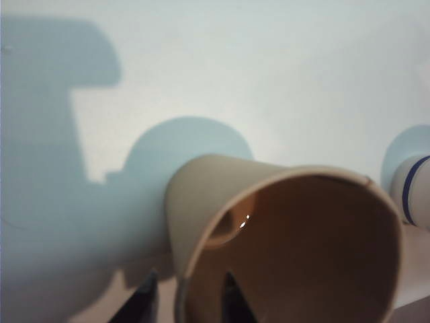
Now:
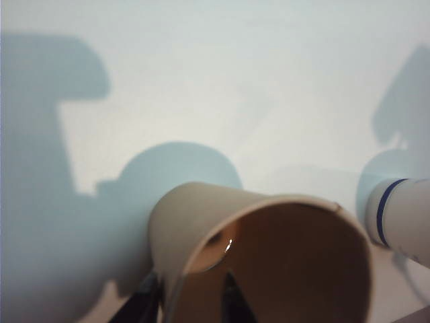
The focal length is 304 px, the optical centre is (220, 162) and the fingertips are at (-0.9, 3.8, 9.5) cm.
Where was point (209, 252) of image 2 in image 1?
[225, 226]
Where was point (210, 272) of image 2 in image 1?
[226, 247]
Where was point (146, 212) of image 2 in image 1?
[161, 185]
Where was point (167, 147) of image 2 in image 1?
[177, 122]
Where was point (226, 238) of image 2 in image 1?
[243, 212]
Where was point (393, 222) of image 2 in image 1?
[420, 200]
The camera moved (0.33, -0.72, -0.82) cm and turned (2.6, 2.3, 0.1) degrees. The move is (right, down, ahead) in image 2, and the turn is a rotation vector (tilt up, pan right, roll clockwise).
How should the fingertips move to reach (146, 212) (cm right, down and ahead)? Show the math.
Match in image 1: (161, 185)
Lens distortion: small, but the shift is too small to rely on once the turn is undone
Estimated depth ≈ 17.2 cm
Right of the camera = (x − centre x) × depth / focal length = (146 − 220) × 17.2 / 304 = -4.2 cm
Down from the camera = (y − centre y) × depth / focal length = (212 − 162) × 17.2 / 304 = 2.8 cm
From the fingertips = (right, down, depth) − fingertips = (-4.2, 2.8, 17.2) − (-0.9, 3.8, 9.5) = (-3.3, -1.0, 7.7) cm
Between the fingers? no
